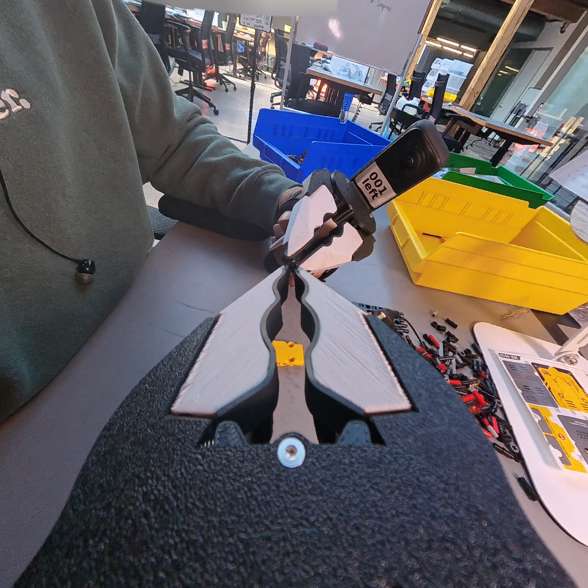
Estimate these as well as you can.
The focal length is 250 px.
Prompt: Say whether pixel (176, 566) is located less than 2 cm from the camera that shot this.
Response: nope

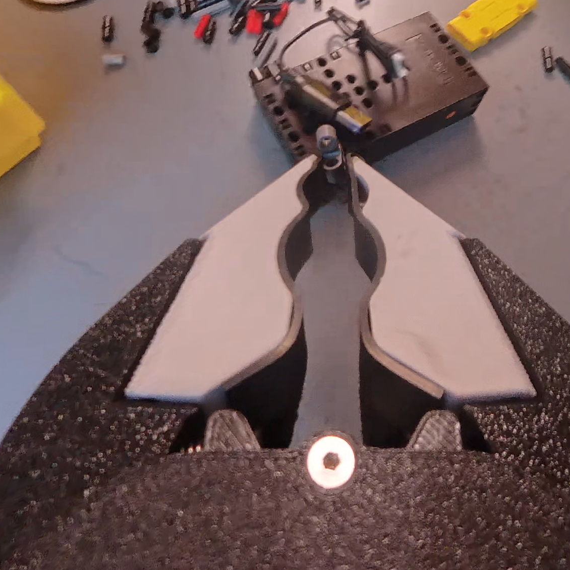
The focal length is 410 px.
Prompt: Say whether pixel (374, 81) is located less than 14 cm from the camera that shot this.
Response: nope

